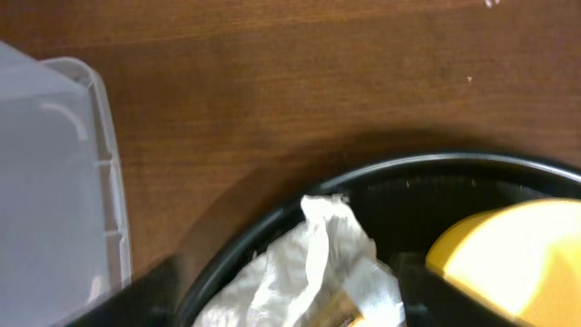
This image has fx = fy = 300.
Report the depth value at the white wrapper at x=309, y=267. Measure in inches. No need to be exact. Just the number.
6
